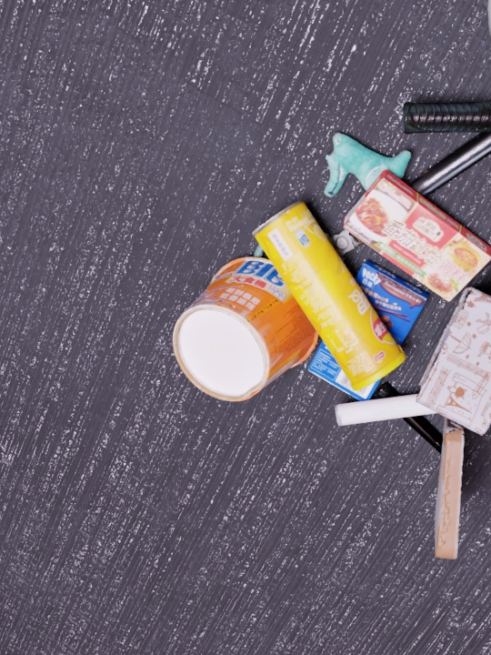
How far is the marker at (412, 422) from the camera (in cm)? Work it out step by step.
Edges: (378, 386), (443, 440)
True span parallel to the image plane ~ 10.3 cm
Span in pixels = sqrt((443 - 378)**2 + (440 - 386)**2) = 85 px
Focal length ~ 830 px
Depth = focal length * true span / span in pixels = 830 * 10.3 / 85 = 100.6 cm
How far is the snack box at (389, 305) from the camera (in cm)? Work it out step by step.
Edges: (398, 276), (334, 387)
True span parallel to the image plane ~ 15.2 cm
Span in pixels = sqrt((398 - 334)**2 + (387 - 276)**2) = 128 px
Depth = focal length * true span / span in pixels = 830 * 15.2 / 128 = 98.6 cm
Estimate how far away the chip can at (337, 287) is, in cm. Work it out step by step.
Edges: (276, 214), (383, 378)
True span parallel to the image plane ~ 21.9 cm
Span in pixels = sqrt((383 - 276)**2 + (378 - 214)**2) = 196 px
Depth = focal length * true span / span in pixels = 830 * 21.9 / 196 = 92.7 cm
